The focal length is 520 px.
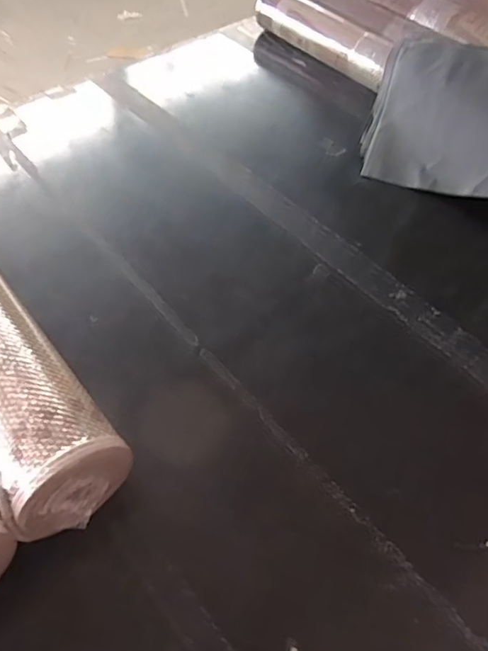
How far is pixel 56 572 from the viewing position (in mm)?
409

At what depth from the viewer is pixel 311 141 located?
2.434 feet

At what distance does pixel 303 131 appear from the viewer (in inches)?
29.87

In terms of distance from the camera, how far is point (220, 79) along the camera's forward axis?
842mm

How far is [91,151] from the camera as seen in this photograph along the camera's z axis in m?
0.693

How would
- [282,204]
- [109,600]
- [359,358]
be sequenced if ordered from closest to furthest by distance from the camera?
[109,600] → [359,358] → [282,204]

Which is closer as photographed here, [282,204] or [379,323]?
[379,323]

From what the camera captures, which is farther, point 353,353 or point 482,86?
point 482,86

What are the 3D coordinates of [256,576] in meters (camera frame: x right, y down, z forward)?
(0.009, 0.190, 0.402)

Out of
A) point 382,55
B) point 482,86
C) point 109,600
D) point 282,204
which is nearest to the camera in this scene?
point 109,600

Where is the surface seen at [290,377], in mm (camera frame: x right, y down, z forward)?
(44, 49, 507)

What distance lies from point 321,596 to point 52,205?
51.3 centimetres

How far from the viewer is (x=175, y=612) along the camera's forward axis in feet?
1.266

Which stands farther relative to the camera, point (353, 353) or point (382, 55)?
point (382, 55)

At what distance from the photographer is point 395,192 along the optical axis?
2.256 feet

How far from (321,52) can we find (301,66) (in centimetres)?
3.9

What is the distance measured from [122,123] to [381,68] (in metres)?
0.404

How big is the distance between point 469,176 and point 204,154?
1.151 feet

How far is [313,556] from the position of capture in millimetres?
413

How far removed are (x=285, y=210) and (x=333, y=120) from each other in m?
0.225

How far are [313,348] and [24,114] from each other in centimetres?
56.5

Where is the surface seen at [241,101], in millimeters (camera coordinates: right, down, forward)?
(-5, -353, 809)

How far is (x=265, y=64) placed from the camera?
2.950 feet
